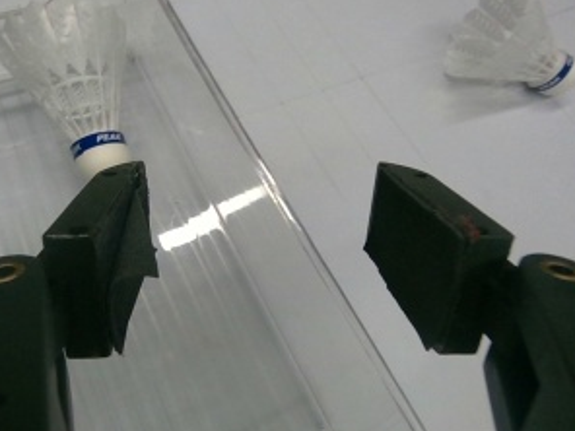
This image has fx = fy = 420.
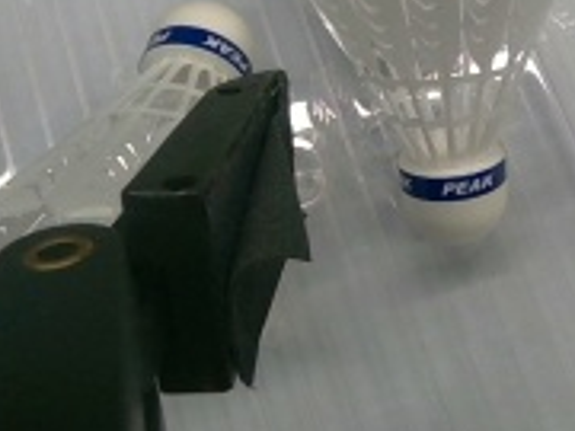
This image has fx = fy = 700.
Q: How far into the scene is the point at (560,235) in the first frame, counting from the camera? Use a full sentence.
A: The depth of the point at (560,235) in the first frame is 260 mm.
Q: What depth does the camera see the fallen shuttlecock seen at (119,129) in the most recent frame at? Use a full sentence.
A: The distance from the camera to the fallen shuttlecock seen at (119,129) in the most recent frame is 139 mm.
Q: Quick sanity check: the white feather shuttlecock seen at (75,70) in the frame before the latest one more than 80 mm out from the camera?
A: yes
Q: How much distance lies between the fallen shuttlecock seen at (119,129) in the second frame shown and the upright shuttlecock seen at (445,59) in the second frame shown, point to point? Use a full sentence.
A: Measured in 3D, the distance from the fallen shuttlecock seen at (119,129) in the second frame shown to the upright shuttlecock seen at (445,59) in the second frame shown is 63 mm.
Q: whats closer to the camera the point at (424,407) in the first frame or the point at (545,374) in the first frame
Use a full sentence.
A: Weighing the point at (424,407) in the first frame against the point at (545,374) in the first frame for camera distance, the nearer is the point at (545,374) in the first frame.
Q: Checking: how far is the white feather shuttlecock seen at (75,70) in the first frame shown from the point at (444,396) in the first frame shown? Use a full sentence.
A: The white feather shuttlecock seen at (75,70) in the first frame shown and the point at (444,396) in the first frame shown sit about 226 mm from each other.
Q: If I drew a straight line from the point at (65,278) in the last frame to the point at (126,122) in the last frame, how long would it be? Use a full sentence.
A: Measured point to point, the point at (65,278) in the last frame and the point at (126,122) in the last frame are 70 mm apart.
